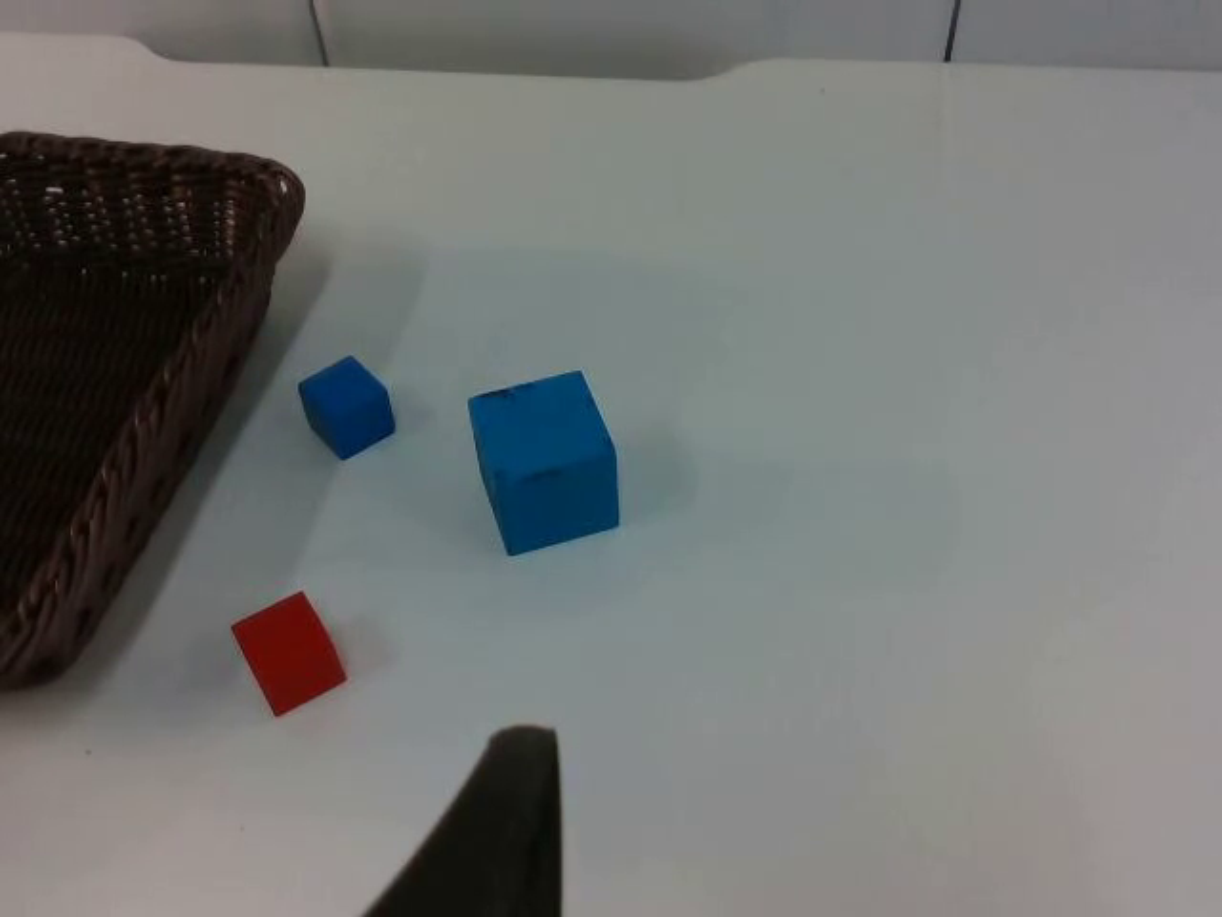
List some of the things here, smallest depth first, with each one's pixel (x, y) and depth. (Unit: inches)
- red cube: [293, 658], 17.0 in
- blue cube: [545, 451], 18.0 in
- blue cube: [350, 409], 20.1 in
- brown wicker basket: [136, 279], 23.4 in

